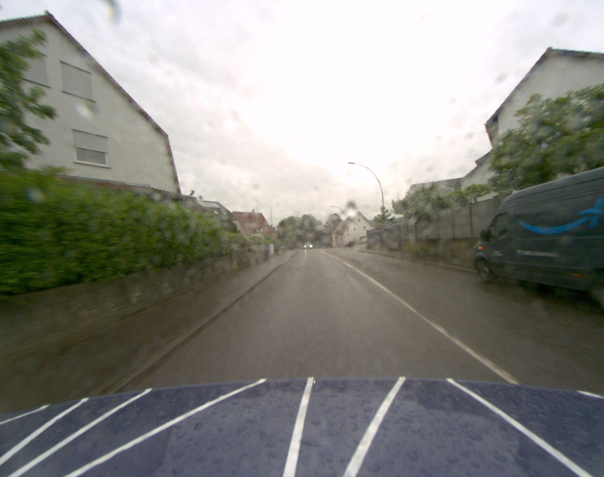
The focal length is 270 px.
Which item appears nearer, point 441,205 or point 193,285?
point 193,285

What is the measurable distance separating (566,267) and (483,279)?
3130 mm

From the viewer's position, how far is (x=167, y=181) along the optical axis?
14.4 metres

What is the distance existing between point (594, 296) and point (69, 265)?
29.4 ft

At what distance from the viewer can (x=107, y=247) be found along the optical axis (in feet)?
17.0

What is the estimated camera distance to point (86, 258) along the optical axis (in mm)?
4527

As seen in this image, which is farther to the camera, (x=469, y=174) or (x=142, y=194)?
(x=469, y=174)

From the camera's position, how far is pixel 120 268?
5.37 meters

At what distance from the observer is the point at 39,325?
3915 mm

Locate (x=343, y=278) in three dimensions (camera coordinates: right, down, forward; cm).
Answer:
(178, 169, 1131)

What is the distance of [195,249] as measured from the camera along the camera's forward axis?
333 inches

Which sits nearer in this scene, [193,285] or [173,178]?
[193,285]

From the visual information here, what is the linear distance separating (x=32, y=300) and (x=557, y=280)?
30.7 feet

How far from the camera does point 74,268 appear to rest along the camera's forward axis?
4463 mm

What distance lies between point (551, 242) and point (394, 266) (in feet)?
31.3

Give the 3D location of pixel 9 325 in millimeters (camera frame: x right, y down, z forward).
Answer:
(-3706, 1104, 3573)

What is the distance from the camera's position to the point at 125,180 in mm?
12819

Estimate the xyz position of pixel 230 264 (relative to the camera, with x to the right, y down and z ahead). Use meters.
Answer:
(-3.27, 1.22, 12.58)

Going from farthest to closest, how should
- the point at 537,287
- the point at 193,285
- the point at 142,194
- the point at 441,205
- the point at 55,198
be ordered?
the point at 441,205
the point at 142,194
the point at 193,285
the point at 537,287
the point at 55,198

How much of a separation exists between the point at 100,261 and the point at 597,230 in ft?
28.3

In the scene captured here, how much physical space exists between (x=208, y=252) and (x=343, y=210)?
5414cm

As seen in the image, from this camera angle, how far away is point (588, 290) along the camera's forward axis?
4.86 meters

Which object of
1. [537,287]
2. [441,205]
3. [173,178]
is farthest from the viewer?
[441,205]
